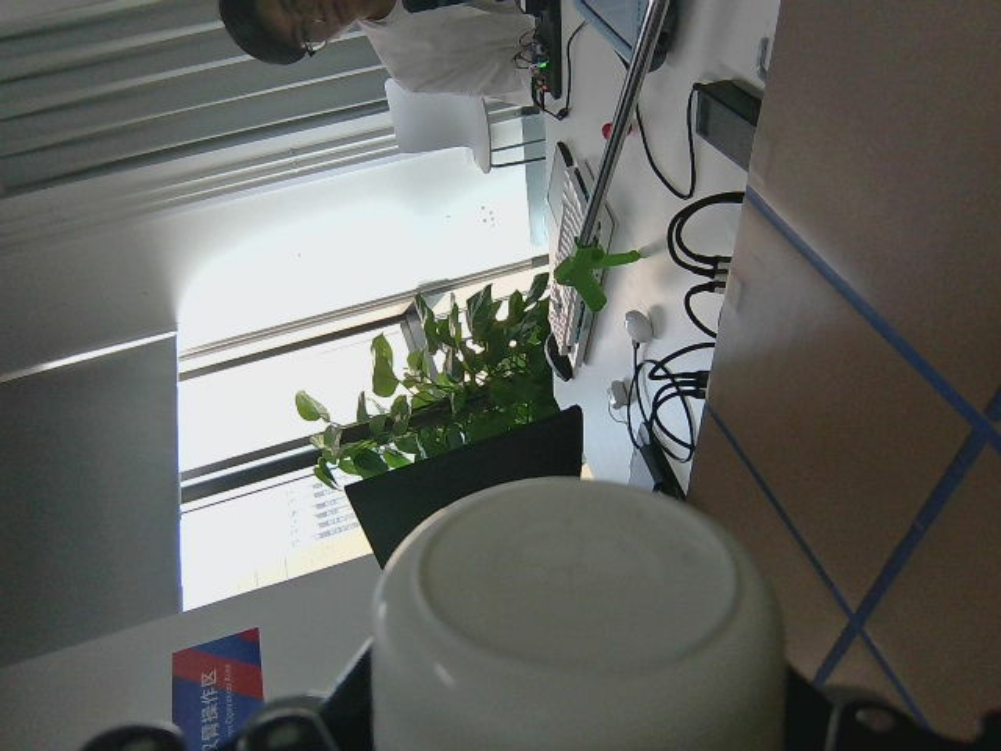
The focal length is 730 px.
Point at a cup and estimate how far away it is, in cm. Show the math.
Pixel: (557, 614)
Endpoints: (374, 614), (778, 614)
Apparent span = 778 - 374 = 404 px
Physical span ≈ 6.0 cm
Depth = focal length · physical span / apparent span = 730 · 6.0 / 404 = 10.8 cm
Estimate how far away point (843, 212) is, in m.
0.437
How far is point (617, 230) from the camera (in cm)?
103.2
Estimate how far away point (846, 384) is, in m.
0.482
